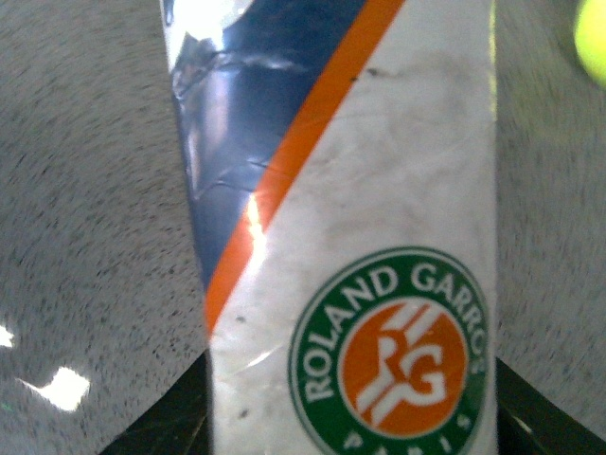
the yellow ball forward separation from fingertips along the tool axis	5.5 in
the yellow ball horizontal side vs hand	right
